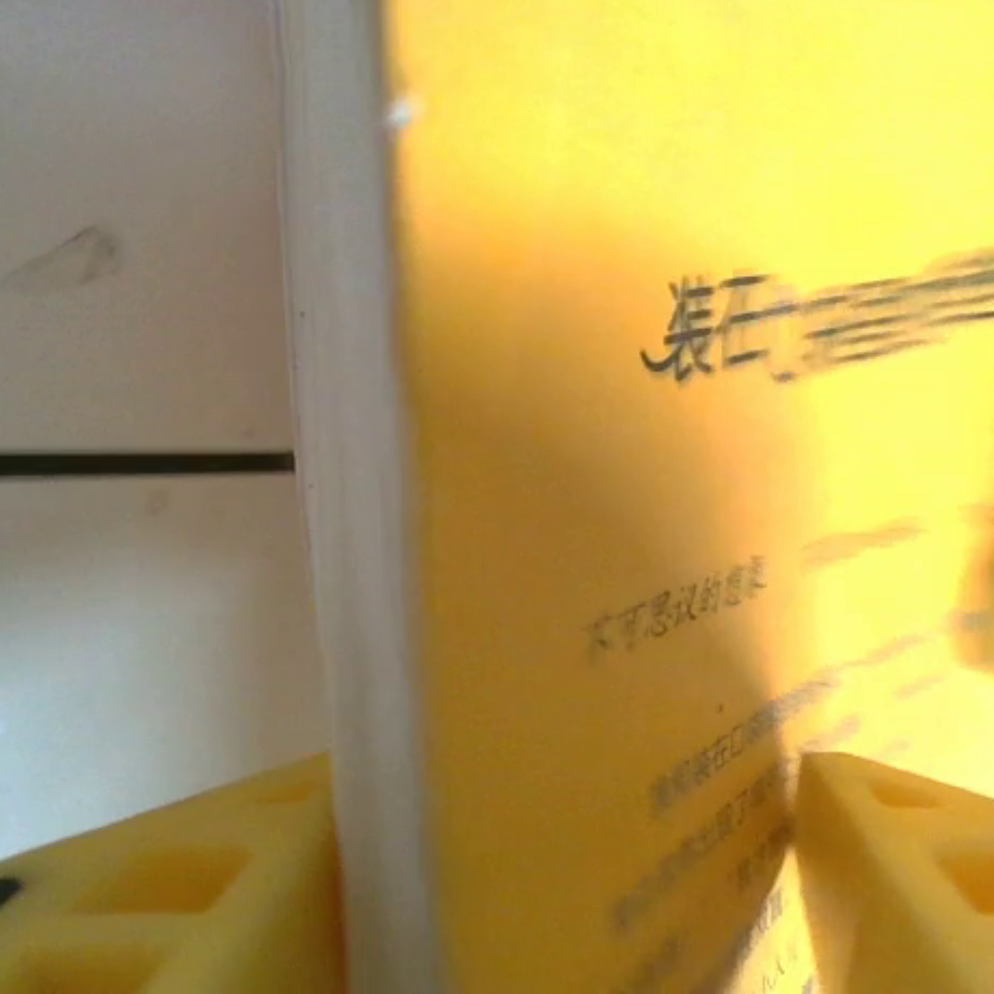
1. Compared with the jaws, is the thin yellow paperback book seen at (759, 519) on the left or the right?
Right
2. tcp to the thin yellow paperback book seen at (759, 519) along the approach axis, how far
0.4 inches
